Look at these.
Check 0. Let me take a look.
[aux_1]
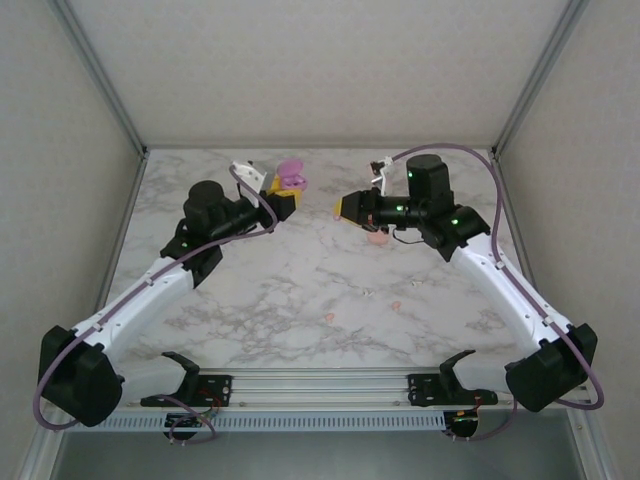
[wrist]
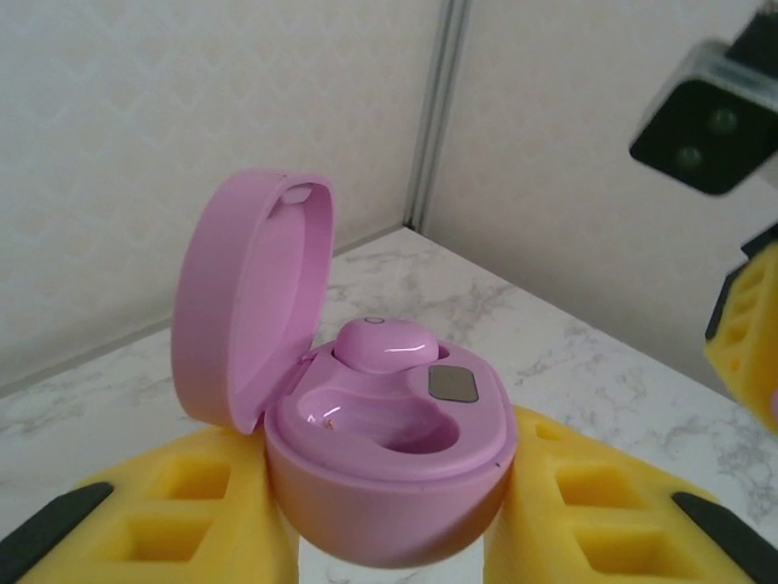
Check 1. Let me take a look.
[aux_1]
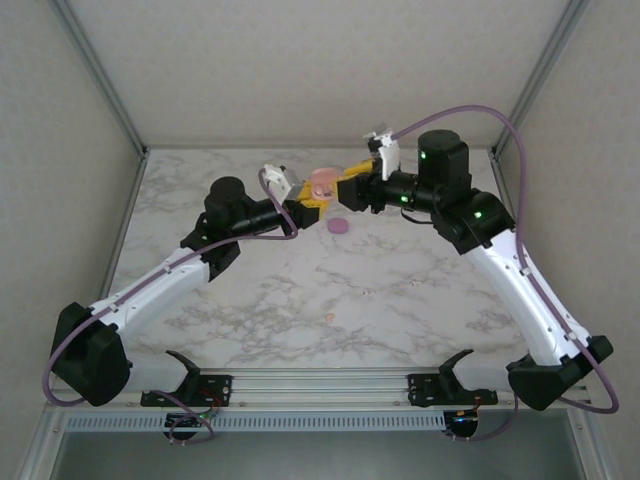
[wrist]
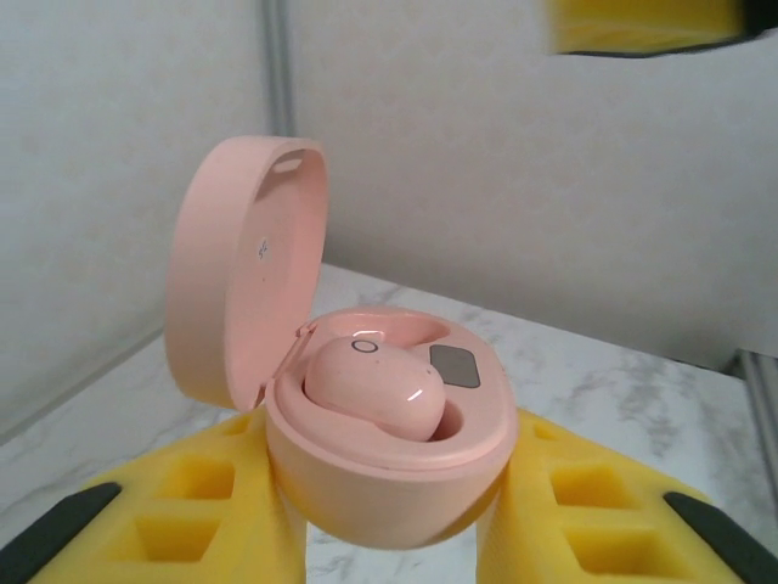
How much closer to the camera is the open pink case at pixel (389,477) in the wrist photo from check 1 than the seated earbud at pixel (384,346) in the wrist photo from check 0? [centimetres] 3.7cm.
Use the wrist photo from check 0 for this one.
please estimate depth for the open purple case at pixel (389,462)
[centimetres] 6.6cm.
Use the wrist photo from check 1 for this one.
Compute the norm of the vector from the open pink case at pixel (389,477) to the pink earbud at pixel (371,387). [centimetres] 1.3cm.
